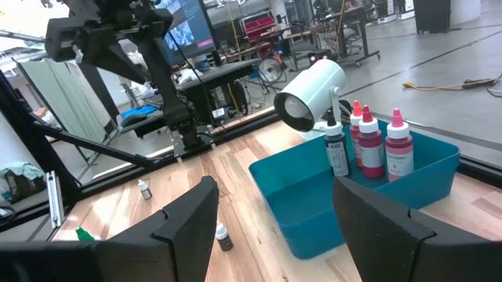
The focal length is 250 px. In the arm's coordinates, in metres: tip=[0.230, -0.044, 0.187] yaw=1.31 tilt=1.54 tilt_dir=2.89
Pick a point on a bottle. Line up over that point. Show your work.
Bottle: at (398, 139)
Where the gripper would land: below the image
Gap right in the image ≈ 0.169 m
Gap up in the image ≈ 0.231 m
Image right, in the arm's axes = (cos(yaw), sin(yaw)) = (cos(1.31), sin(1.31)) = (0.258, 0.966)
Image up, in the arm's axes = (-sin(yaw), cos(yaw)) = (-0.966, 0.258)
Move = gap right · image right + gap up · image up = 0.169 · (0.258, 0.966) + 0.231 · (-0.966, 0.258) = (-0.180, 0.223) m
Goal = tip + move = (0.230, -0.044) + (-0.180, 0.223) = (0.050, 0.179) m
Length of the move = √((-0.180)² + 0.223²) = 0.287 m
Already lined up (within 0.02 m)? 0.287 ≥ 0.02, so no
